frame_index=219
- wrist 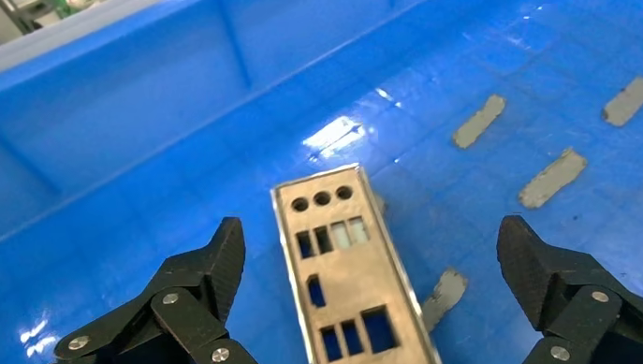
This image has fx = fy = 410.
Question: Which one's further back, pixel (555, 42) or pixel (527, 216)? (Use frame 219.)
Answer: pixel (555, 42)

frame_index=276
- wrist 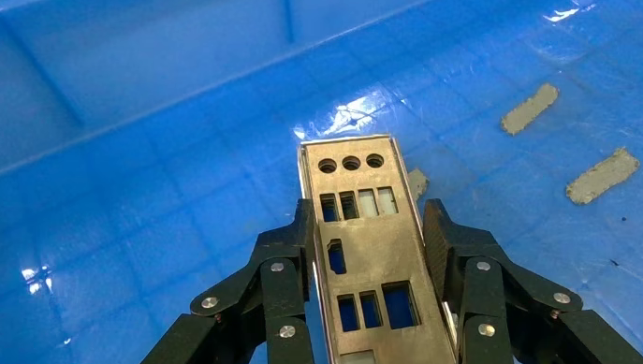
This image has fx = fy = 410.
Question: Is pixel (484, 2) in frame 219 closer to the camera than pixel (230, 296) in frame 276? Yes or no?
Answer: no

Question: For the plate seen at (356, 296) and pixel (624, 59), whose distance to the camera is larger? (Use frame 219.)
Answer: pixel (624, 59)

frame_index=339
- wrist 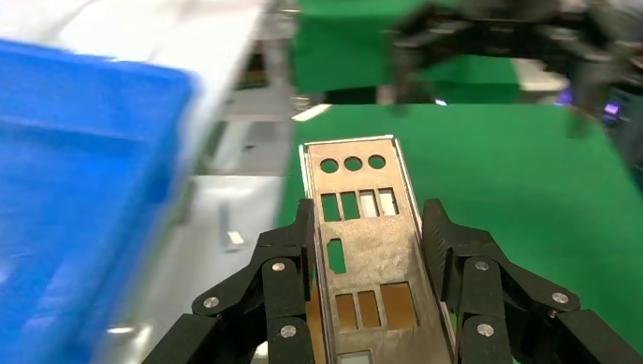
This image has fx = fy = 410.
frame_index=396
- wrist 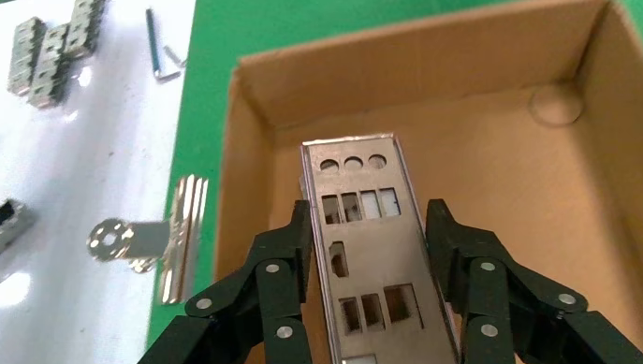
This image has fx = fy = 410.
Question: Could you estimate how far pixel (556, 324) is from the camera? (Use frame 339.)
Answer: 95 mm

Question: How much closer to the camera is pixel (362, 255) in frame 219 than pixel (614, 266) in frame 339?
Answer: 351 mm

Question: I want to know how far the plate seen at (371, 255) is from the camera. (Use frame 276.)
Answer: 166 mm

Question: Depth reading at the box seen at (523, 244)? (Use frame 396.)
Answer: 193 mm

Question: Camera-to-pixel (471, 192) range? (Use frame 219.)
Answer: 234 mm

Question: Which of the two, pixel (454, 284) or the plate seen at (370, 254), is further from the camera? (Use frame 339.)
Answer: the plate seen at (370, 254)

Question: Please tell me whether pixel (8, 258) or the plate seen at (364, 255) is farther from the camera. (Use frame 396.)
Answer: pixel (8, 258)

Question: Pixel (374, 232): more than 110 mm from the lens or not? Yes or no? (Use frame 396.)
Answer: yes

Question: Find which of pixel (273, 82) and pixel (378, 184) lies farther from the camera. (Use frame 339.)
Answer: pixel (273, 82)

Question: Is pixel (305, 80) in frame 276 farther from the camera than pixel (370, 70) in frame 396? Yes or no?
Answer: yes

